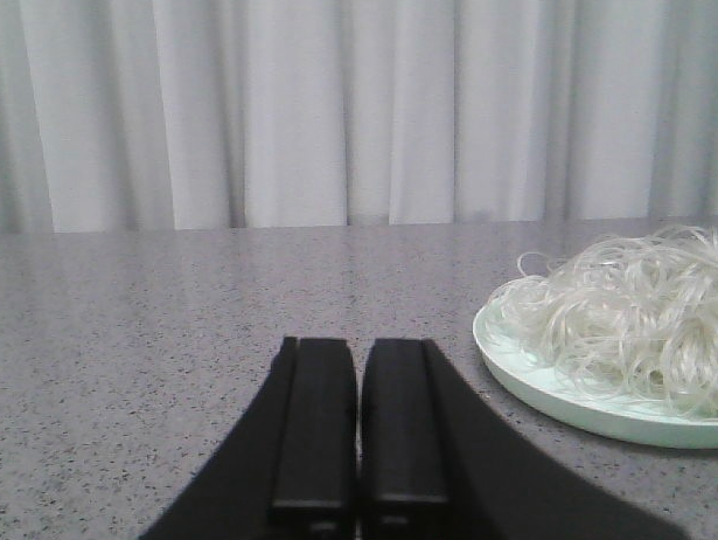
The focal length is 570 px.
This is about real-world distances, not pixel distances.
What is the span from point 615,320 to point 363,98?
0.467 meters

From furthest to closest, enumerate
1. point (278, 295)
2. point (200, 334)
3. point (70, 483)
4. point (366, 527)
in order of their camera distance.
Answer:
point (278, 295)
point (200, 334)
point (70, 483)
point (366, 527)

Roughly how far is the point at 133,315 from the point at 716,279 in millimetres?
403

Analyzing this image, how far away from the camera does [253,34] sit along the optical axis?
0.658m

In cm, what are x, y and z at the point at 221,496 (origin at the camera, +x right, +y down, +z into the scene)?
(-1.6, 2.7, 7.0)

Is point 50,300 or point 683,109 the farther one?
point 683,109

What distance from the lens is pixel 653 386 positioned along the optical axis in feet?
0.988

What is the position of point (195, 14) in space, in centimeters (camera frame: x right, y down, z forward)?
(-19.0, -29.6, 65.9)

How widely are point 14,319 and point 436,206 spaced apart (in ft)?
1.528

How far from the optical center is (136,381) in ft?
1.169

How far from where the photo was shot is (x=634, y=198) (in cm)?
71.1

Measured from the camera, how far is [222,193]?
733 mm

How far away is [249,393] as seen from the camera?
13.28 inches

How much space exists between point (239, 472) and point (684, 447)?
0.262 m

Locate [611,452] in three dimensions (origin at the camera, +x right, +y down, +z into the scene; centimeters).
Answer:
(11.8, 8.6, 27.4)

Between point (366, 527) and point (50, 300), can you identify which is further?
point (50, 300)

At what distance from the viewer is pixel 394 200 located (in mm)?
710

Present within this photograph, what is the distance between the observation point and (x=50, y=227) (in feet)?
2.442

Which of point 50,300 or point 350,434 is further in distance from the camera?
point 50,300

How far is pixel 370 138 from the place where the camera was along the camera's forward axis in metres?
0.707

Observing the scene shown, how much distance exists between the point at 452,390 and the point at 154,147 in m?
0.699

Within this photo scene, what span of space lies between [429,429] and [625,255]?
29.6 cm

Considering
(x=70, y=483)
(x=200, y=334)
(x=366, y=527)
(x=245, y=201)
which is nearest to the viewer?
(x=366, y=527)
